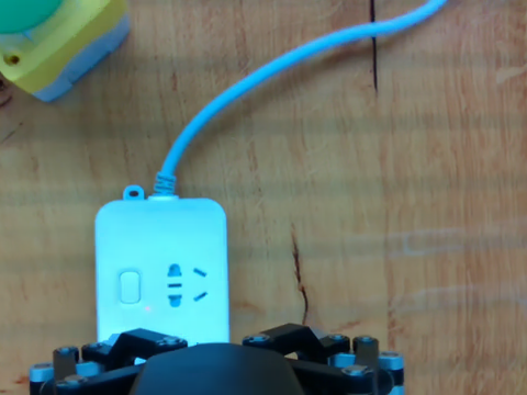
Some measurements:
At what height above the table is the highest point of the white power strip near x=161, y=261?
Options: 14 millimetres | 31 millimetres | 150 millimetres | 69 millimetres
31 millimetres
